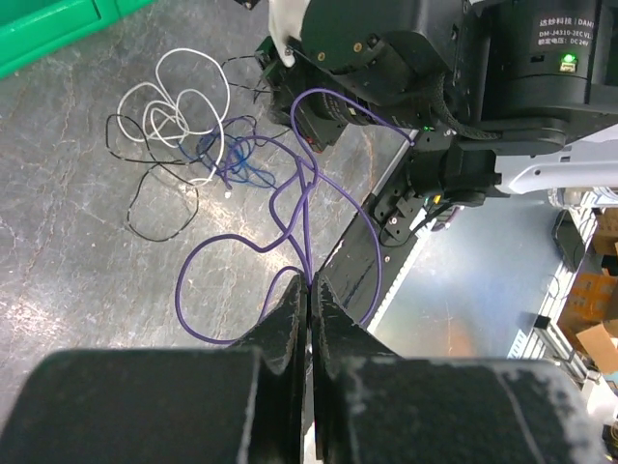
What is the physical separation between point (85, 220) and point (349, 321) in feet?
1.065

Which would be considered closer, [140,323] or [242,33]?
[140,323]

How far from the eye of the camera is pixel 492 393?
0.032m

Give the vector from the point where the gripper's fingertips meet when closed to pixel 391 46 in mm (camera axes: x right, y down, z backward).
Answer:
(39, -108, -30)

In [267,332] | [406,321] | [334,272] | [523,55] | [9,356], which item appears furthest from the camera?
[406,321]

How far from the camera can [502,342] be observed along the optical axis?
71.5 cm

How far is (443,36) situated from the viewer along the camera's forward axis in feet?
0.585

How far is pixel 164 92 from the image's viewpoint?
0.366 meters

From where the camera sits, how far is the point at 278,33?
23.1 cm

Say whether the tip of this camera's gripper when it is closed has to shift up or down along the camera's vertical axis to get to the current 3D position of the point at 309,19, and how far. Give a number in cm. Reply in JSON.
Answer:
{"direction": "up", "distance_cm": 13.0}

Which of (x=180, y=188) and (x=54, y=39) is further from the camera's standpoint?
(x=180, y=188)

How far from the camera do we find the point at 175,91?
0.371 meters

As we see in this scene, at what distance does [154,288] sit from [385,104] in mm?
282

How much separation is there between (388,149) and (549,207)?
18.06 inches

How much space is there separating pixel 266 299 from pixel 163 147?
0.645 ft

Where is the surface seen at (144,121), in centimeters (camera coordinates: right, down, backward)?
(-16.2, -10.6, -35.8)

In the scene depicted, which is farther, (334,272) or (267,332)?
(334,272)

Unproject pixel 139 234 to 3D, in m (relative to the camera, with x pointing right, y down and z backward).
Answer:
(-0.169, 0.001, -0.362)

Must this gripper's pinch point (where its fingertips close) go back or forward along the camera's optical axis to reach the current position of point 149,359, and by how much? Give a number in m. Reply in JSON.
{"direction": "back", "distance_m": 0.116}

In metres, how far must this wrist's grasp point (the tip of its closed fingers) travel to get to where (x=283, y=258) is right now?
0.304

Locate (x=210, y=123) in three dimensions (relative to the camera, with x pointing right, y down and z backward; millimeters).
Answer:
(-108, -114, -393)

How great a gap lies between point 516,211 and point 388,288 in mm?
342

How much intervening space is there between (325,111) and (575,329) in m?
2.513

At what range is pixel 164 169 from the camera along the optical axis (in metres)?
0.371

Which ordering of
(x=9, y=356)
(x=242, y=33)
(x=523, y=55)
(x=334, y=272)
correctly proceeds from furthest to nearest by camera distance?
1. (x=334, y=272)
2. (x=242, y=33)
3. (x=9, y=356)
4. (x=523, y=55)

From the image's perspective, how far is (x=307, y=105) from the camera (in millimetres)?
292

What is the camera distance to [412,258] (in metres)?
0.564
